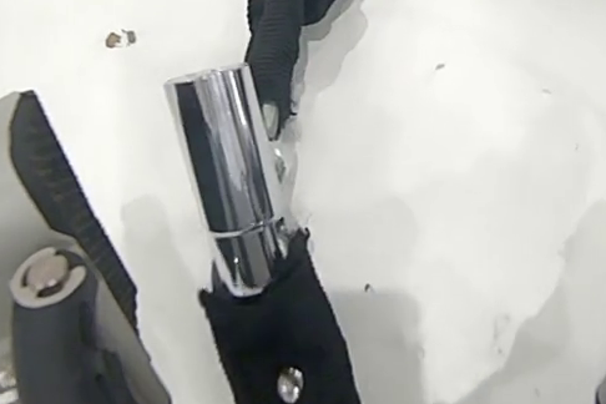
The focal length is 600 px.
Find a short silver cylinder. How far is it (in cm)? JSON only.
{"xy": [216, 106], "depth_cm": 12.6}
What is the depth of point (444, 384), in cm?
14.4
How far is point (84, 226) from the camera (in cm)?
9.5
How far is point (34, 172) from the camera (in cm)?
9.5
